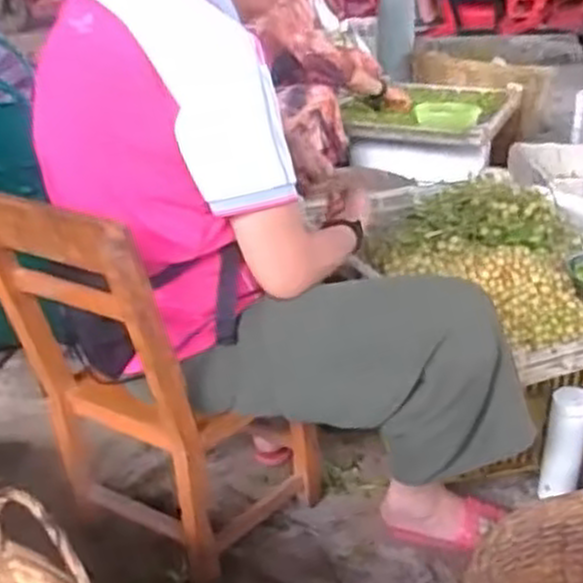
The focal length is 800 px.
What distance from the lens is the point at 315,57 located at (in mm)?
2804

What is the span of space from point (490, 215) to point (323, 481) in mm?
633

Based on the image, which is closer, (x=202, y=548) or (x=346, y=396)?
(x=346, y=396)

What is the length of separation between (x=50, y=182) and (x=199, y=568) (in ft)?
1.944

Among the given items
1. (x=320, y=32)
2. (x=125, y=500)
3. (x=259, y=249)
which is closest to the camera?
(x=259, y=249)

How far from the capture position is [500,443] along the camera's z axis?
42.43 inches

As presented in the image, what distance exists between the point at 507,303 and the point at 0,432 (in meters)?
1.095

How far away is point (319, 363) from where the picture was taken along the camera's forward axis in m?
1.085

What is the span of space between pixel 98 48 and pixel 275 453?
799 mm

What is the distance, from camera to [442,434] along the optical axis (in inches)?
42.57

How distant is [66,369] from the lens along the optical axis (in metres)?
1.268

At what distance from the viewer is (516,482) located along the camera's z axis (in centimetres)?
142.9

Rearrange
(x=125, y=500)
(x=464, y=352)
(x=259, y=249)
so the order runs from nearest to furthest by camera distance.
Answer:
(x=464, y=352) < (x=259, y=249) < (x=125, y=500)

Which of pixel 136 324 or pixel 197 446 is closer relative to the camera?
pixel 136 324

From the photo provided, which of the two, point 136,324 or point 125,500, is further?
point 125,500

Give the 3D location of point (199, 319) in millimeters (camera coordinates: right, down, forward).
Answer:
(-123, 42, 1115)

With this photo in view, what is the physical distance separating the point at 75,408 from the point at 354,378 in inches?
17.36

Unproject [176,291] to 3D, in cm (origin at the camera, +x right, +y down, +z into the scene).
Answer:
(-15.1, 0.4, 110.8)

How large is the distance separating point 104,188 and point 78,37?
17.9cm

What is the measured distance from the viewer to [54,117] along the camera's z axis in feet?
3.561

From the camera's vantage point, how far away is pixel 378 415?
1.095 meters

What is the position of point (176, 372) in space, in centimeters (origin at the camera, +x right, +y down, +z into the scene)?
(-15.1, 11.1, 108.3)

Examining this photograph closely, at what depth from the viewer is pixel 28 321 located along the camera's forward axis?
4.014 feet
